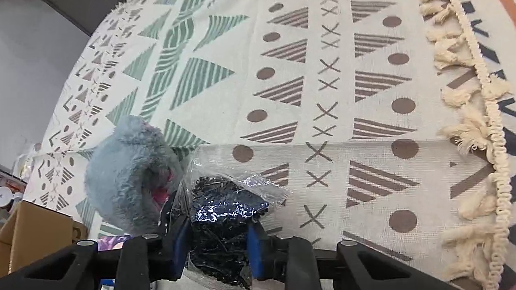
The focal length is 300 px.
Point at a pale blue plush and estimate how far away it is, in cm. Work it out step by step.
Pixel: (132, 162)
Edges: (108, 222), (156, 128)
Apparent size = sqrt((156 - 108)**2 + (222 - 128)**2) = 106 px
Real size ~ 8.7 cm
Depth = focal length * real size / apparent size = 300 * 8.7 / 106 = 24.6 cm
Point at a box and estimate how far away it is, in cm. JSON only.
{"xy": [34, 233], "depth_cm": 28.4}
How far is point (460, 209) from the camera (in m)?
0.127
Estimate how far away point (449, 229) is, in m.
0.127
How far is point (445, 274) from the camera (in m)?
0.118
